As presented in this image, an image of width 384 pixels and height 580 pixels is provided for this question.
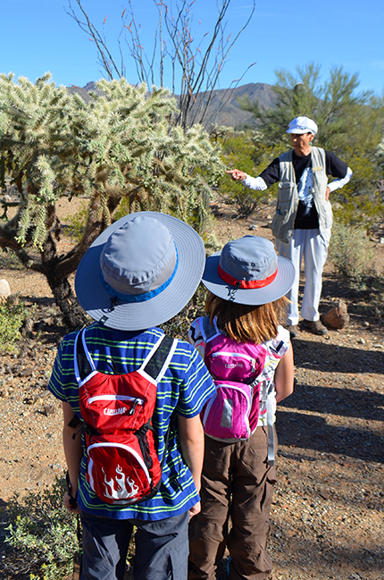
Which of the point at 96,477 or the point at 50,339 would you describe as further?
the point at 50,339

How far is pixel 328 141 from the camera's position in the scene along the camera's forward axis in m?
13.6

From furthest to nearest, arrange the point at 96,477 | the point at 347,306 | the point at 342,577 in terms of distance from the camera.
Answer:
the point at 347,306, the point at 342,577, the point at 96,477

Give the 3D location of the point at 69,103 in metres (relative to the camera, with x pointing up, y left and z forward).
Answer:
(1.51, 0.99, 4.06)

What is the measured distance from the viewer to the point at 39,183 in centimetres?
394

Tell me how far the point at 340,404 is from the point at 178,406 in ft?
9.10

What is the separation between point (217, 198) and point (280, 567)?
10036 millimetres

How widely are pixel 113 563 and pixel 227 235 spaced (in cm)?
729

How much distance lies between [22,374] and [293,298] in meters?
2.44

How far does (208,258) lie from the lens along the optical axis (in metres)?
2.15

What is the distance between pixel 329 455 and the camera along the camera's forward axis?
10.7 feet

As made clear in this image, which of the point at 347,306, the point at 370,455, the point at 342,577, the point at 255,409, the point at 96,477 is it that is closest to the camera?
the point at 96,477

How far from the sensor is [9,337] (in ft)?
14.7

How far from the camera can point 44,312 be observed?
17.2 feet

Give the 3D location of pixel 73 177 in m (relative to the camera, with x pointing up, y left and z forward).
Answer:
(0.93, 0.97, 4.15)

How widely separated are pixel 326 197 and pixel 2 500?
3388 millimetres

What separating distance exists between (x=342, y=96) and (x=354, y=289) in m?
9.86

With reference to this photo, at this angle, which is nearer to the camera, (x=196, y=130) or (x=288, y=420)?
(x=288, y=420)

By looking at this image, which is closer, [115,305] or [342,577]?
[115,305]

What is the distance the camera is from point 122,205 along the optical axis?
5.43 m

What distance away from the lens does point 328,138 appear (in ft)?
44.8

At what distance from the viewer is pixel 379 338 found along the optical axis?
5.11 meters

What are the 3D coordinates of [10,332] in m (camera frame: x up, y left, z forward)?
(-0.36, 1.58, 4.43)
